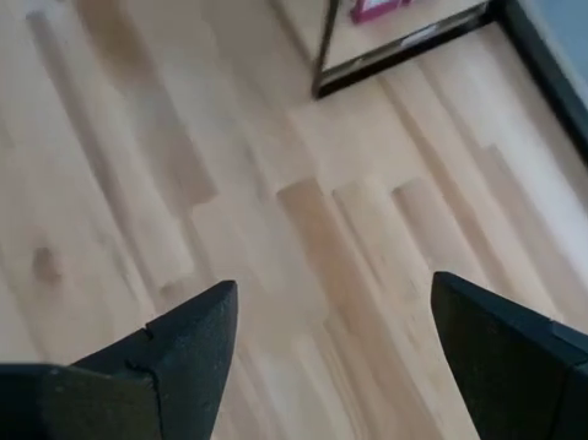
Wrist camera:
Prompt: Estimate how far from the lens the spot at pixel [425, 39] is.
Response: 38.2cm

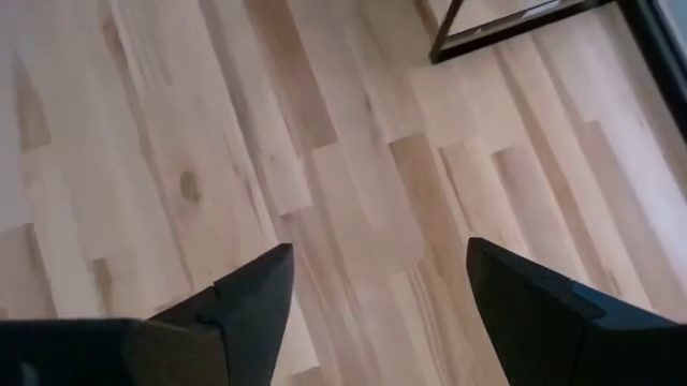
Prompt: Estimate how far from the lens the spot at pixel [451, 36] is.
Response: 31.1cm

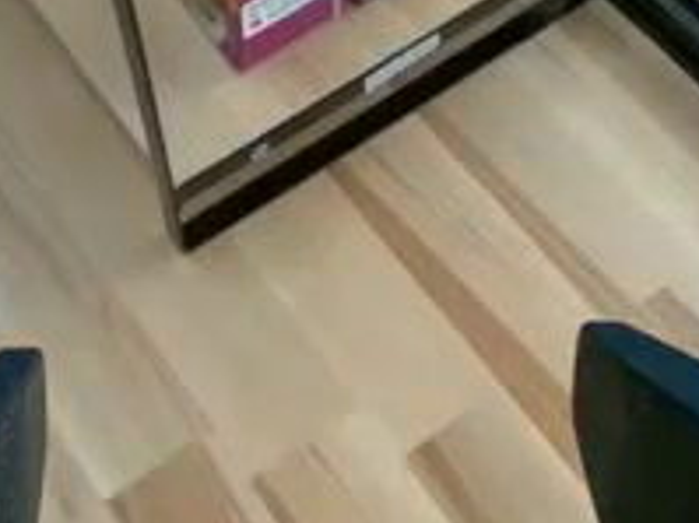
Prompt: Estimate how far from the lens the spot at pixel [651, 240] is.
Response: 42.9cm

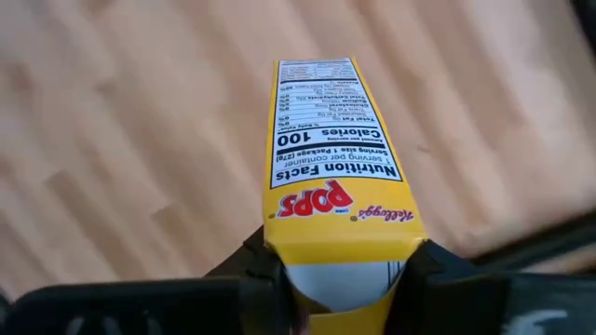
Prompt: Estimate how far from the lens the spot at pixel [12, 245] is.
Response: 39.6cm

